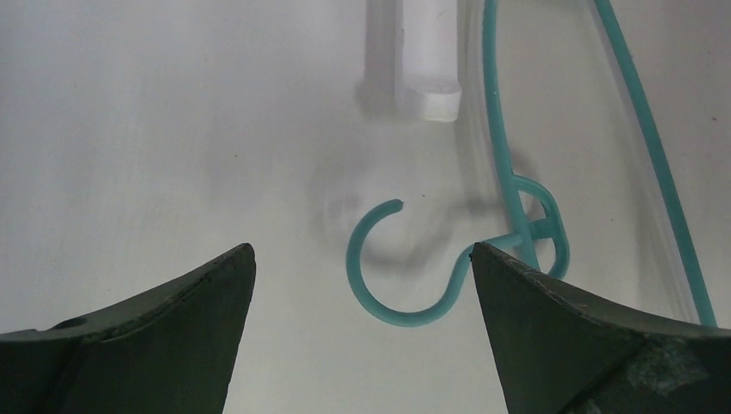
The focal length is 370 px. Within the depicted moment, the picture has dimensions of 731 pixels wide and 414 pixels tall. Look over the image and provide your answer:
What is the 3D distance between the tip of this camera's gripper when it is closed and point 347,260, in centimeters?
4.4

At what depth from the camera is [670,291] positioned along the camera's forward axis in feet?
0.701

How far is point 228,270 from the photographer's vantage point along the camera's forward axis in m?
0.120

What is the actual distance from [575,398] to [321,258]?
5.33 inches

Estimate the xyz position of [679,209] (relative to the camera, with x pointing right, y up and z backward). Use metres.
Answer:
(0.187, 0.000, -0.219)

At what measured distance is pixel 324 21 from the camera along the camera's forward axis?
0.678 feet

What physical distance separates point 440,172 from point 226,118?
11.9 centimetres

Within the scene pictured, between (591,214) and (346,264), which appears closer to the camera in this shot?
(346,264)

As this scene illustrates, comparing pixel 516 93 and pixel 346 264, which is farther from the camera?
pixel 516 93

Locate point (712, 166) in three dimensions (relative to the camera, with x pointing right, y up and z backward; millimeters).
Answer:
(212, 26, -225)

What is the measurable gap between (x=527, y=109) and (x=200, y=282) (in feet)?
0.643

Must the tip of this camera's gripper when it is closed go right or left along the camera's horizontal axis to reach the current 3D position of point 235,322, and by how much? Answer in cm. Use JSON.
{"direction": "left", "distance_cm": 4.3}

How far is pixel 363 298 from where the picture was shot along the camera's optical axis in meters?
0.191

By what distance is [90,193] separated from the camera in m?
0.183

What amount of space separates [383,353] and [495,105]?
14.9 cm

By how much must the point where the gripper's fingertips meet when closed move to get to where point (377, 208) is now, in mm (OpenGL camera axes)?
(7, 18, -49)

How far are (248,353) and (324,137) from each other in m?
0.117

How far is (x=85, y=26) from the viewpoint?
192 mm

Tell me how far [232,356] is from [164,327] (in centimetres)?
4.8

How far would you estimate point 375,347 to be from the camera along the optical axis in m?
0.192

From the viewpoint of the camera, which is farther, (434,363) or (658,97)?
(658,97)

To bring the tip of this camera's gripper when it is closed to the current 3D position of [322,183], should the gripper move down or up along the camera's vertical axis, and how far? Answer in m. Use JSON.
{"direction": "up", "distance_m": 0.031}

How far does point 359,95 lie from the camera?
0.671 feet

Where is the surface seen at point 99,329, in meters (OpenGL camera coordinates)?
(-0.050, -0.022, -0.068)

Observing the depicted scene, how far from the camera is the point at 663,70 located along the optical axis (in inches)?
8.99
